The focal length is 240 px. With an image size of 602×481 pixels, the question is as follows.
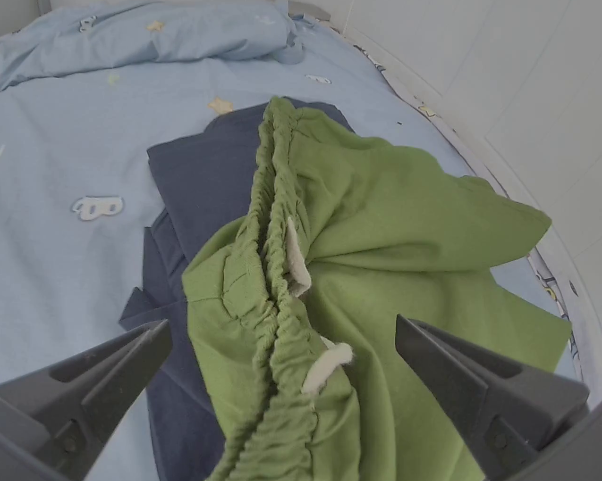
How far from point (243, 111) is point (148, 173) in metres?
0.134

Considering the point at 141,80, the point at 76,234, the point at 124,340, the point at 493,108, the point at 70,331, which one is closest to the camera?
the point at 124,340

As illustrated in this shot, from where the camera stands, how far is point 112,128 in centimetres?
22.1

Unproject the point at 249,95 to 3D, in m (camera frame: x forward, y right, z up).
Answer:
(0.309, -0.072, 0.208)

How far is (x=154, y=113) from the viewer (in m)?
0.249

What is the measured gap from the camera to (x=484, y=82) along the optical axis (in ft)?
1.057

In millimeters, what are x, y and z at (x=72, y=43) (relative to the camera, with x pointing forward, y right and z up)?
(242, -429, 356)

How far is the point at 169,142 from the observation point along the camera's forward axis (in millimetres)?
222

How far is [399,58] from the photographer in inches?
19.52

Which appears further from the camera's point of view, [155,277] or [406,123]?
[406,123]

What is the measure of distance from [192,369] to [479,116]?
53.9cm

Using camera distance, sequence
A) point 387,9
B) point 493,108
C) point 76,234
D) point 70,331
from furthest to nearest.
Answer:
point 387,9, point 493,108, point 76,234, point 70,331

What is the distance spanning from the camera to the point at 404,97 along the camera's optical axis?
1.437ft

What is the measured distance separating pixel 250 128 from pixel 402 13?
57.1cm

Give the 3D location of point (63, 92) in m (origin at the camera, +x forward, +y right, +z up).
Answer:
(0.233, -0.375, 0.222)

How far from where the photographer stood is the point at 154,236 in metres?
0.177

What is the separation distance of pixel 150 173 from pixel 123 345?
195 mm

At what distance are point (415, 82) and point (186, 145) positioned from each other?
21.10 inches

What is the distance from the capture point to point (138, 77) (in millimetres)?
288

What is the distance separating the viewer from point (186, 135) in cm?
24.2

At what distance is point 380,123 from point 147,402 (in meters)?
0.439

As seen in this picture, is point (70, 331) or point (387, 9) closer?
point (70, 331)
